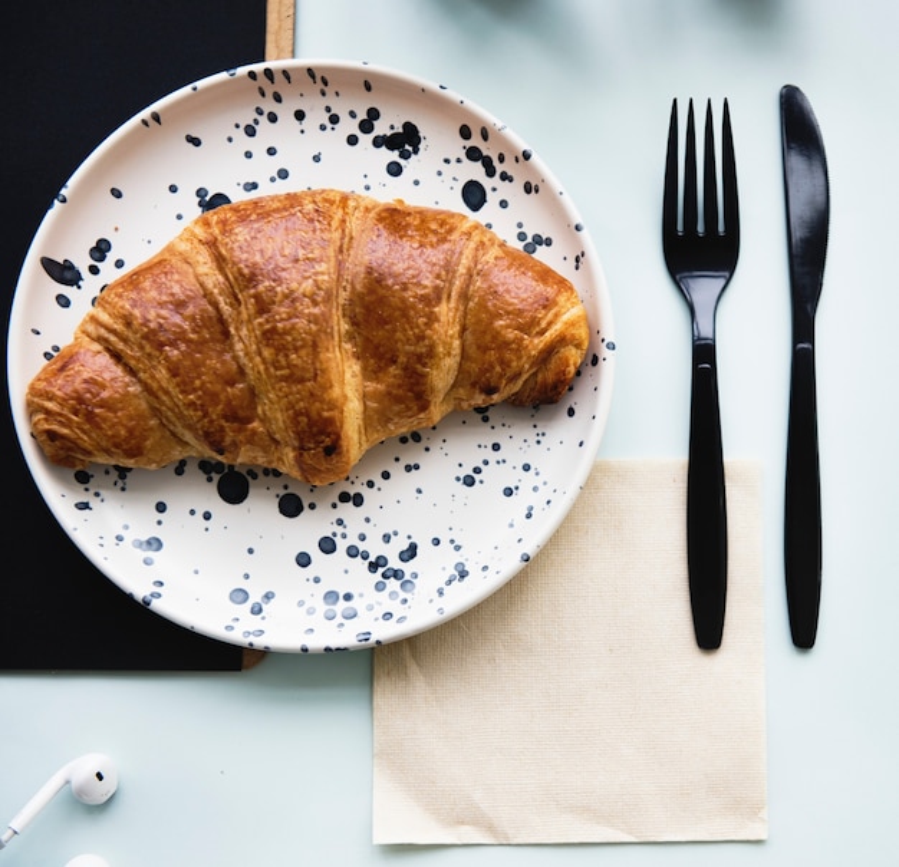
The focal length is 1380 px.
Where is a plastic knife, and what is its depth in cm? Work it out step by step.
Location: (802, 365)
Edges: (802, 94), (802, 645)
Apparent size = 645 - 94 = 551 px
Physical size ≈ 17.9 cm
Depth = focal length × physical size / apparent size = 1380 × 17.9 / 551 = 44.8 cm
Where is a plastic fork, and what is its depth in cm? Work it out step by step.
Location: (701, 289)
Edges: (692, 104), (710, 646)
Apparent size = √((710 - 692)² + (646 - 104)²) = 542 px
Physical size ≈ 17.4 cm
Depth = focal length × physical size / apparent size = 1380 × 17.4 / 542 = 44.3 cm
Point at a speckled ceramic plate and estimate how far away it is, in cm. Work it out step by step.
Location: (405, 483)
Edges: (263, 65), (362, 646)
Apparent size = √((362 - 263)² + (646 - 65)²) = 589 px
Physical size ≈ 18.7 cm
Depth = focal length × physical size / apparent size = 1380 × 18.7 / 589 = 43.8 cm
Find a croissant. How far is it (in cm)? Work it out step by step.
Location: (306, 336)
Edges: (30, 388), (573, 293)
Apparent size = √((573 - 30)² + (388 - 293)²) = 551 px
Physical size ≈ 16.4 cm
Depth = focal length × physical size / apparent size = 1380 × 16.4 / 551 = 41.1 cm
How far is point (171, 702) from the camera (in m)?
0.446
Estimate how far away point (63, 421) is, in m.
0.414
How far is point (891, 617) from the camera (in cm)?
45.2
